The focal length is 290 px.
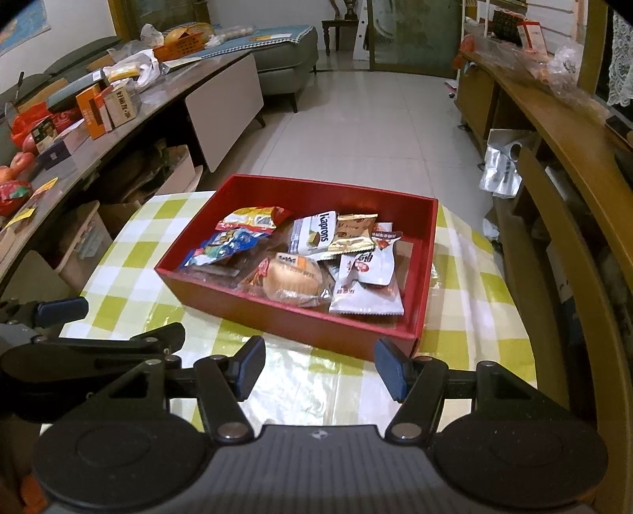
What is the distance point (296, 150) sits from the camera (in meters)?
1.077

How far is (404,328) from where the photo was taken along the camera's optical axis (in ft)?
0.960

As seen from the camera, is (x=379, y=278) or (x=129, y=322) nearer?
(x=379, y=278)

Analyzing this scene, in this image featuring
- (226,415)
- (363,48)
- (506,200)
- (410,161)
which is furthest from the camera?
(363,48)

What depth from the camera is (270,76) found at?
3.678 ft

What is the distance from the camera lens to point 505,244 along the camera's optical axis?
548 mm

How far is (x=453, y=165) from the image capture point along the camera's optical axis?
37.42 inches

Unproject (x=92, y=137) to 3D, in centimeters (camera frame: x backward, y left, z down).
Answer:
(-48.3, 53.7, -32.6)

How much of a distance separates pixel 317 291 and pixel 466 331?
167 millimetres

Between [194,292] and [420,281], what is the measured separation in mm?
236

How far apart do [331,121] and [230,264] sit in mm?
1178

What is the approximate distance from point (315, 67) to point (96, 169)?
222.8cm

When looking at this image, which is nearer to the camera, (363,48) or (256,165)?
(256,165)

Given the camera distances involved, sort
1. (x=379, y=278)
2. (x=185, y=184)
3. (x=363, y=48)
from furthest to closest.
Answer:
(x=363, y=48) → (x=185, y=184) → (x=379, y=278)

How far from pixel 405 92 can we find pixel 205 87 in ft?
4.191

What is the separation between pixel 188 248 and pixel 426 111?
1.432 m

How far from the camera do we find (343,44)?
246.4 centimetres

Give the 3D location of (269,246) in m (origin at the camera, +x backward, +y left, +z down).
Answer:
(-0.323, 0.055, -0.032)

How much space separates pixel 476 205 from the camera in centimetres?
80.5

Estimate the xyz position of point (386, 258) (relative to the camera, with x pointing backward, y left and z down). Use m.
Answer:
(-0.298, -0.069, -0.017)

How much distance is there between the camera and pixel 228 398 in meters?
0.068

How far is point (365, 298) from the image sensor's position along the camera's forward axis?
289 mm

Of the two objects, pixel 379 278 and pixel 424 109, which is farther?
pixel 424 109
